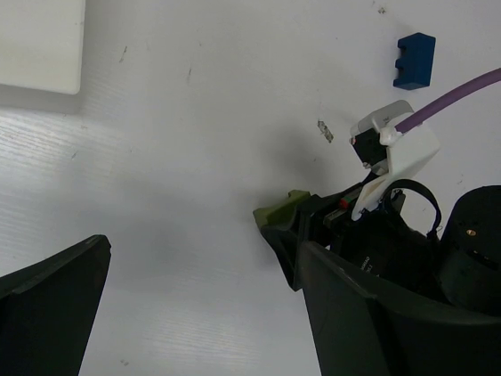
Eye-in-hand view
Q1. How long is the notched blue block seen at x=414, y=61, as best you can tell in inches?
A1. About 2.6 inches

Q2. Is the olive green block seen at x=280, y=212 farther from the camera than the white tray seen at x=7, y=43, or is it the other way around?
A2. The olive green block

